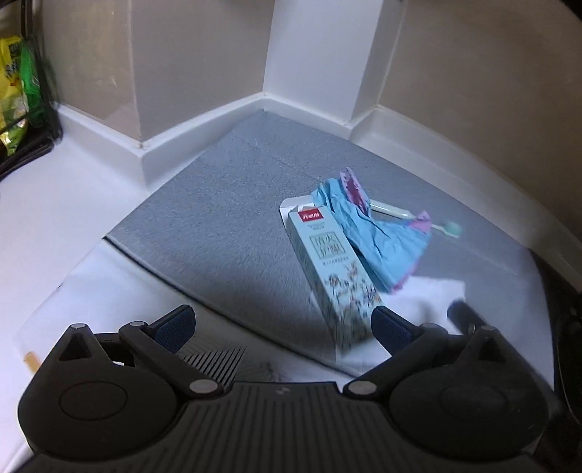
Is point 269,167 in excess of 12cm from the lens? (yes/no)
Yes

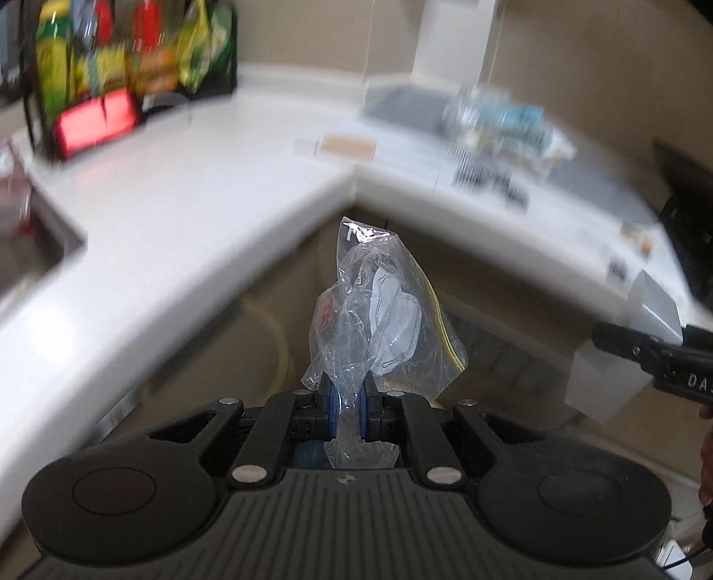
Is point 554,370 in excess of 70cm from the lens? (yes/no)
No

